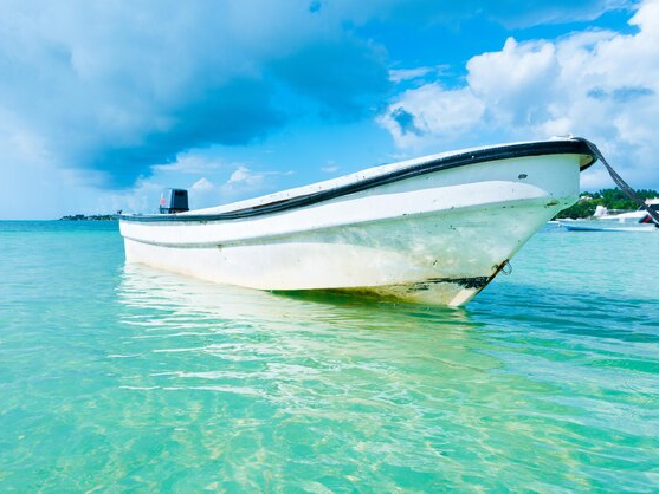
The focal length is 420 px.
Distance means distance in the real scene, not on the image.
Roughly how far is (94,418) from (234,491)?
45.4 inches

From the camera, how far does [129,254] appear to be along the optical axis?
11610mm

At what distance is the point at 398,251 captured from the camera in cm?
505

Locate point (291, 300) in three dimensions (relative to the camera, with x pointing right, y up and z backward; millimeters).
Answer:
(-557, -789, -6188)

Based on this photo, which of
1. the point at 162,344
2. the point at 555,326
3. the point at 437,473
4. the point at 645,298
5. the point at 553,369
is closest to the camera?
the point at 437,473

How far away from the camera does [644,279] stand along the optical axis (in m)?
9.11

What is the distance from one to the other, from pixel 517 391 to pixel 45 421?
2.91 metres

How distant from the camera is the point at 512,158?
14.1ft

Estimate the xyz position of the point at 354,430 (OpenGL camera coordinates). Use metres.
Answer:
(0.13, -0.99, -2.29)

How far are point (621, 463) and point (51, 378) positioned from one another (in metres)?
3.57

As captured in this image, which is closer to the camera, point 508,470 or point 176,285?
point 508,470

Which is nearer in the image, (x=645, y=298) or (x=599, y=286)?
(x=645, y=298)

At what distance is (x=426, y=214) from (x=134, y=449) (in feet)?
11.6

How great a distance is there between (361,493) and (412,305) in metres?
3.99

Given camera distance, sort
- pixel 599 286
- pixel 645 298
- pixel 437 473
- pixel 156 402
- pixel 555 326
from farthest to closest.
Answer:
pixel 599 286, pixel 645 298, pixel 555 326, pixel 156 402, pixel 437 473

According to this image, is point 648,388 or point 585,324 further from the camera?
point 585,324

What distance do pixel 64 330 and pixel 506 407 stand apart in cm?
442

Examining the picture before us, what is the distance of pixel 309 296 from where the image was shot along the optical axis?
653 centimetres

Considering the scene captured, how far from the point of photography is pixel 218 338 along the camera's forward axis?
164 inches

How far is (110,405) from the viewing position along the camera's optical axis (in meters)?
2.61

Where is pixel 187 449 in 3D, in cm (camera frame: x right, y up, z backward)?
(-71, -102, -211)

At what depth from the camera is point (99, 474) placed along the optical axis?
6.27 feet

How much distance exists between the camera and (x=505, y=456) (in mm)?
2049
